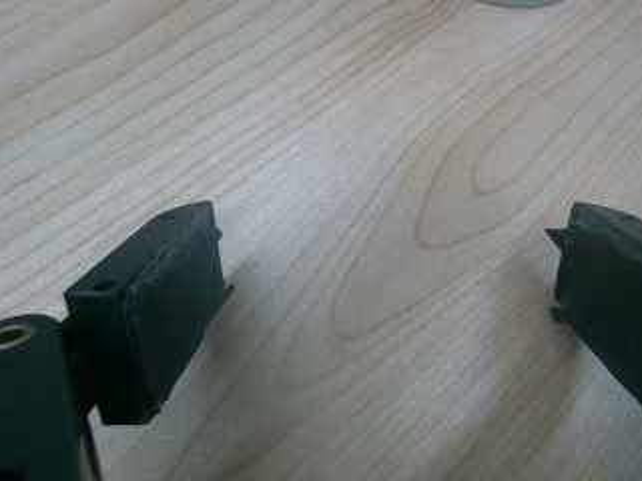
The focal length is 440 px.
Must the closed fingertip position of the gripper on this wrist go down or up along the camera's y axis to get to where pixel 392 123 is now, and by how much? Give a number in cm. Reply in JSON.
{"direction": "up", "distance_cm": 2.9}

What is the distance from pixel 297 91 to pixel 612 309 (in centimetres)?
9.8

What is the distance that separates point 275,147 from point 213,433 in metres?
0.072

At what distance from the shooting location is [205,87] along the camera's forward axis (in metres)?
0.132

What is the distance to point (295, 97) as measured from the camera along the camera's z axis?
0.419 ft

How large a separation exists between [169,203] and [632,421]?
0.394 feet

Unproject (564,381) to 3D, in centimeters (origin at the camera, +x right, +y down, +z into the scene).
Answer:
(5.3, 3.1, 9.0)

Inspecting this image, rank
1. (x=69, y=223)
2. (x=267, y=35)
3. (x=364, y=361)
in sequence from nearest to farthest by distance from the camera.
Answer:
(x=364, y=361) < (x=69, y=223) < (x=267, y=35)

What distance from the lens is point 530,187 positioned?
0.110 m

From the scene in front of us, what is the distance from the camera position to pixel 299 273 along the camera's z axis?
0.105m

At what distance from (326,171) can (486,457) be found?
77 mm

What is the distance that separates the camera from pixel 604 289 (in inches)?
3.01

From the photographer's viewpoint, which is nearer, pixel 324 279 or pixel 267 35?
pixel 324 279

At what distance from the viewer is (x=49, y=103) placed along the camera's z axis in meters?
0.133

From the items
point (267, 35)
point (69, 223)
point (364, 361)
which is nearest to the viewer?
point (364, 361)

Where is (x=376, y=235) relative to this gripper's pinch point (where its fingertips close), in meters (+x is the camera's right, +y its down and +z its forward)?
(0.000, 0.003, 0.001)

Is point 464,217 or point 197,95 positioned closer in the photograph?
point 464,217

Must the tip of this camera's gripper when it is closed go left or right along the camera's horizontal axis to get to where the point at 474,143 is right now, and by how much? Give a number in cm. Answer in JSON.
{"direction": "right", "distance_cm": 2.8}

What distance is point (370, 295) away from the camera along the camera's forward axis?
10.2 centimetres

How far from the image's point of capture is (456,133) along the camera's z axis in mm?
119

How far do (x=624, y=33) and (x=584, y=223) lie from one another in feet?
0.298

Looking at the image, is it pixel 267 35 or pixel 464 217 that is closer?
pixel 464 217

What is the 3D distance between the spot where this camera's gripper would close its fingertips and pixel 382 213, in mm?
4

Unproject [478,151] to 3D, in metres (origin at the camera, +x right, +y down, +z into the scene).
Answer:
(0.043, -0.024, 0.116)

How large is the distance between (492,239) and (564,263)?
0.065ft

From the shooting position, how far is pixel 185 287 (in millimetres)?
78

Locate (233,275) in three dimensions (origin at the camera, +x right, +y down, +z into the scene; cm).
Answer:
(-2.1, 0.8, 10.7)
